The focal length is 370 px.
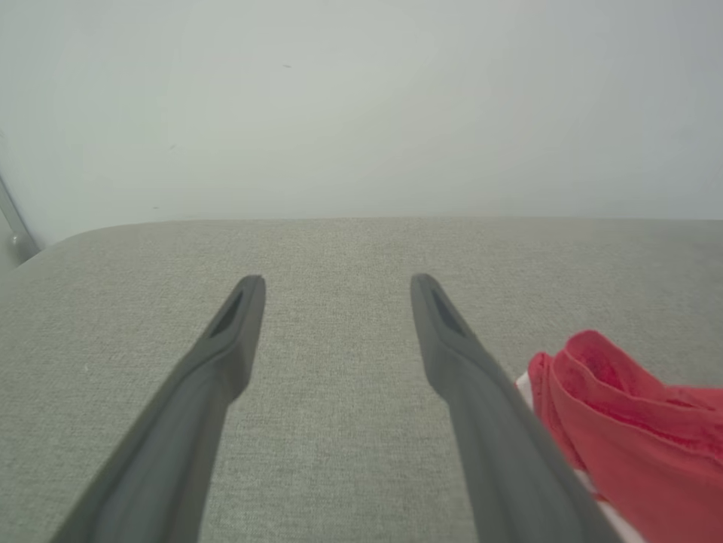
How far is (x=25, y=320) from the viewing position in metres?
0.30

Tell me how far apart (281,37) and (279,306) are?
1.428ft

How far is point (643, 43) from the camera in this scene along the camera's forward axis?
20.49 inches

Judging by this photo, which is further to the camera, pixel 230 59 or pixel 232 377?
pixel 230 59

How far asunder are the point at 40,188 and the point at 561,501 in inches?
35.54

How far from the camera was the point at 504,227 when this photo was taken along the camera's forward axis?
0.43 metres

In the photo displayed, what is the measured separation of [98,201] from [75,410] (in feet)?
1.96

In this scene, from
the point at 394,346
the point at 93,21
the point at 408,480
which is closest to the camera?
the point at 408,480

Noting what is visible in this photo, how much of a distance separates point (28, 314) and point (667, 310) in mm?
536

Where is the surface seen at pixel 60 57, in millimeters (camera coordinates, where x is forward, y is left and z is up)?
(533, 471, 334)

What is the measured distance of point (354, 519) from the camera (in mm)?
178

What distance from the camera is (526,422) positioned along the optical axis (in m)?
0.06

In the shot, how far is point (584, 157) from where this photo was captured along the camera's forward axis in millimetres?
614

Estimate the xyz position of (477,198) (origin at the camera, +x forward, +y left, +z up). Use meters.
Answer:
(0.655, -0.207, 0.130)

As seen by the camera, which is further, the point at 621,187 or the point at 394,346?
the point at 621,187

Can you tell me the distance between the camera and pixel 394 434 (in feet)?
0.69

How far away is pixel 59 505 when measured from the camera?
0.18 m
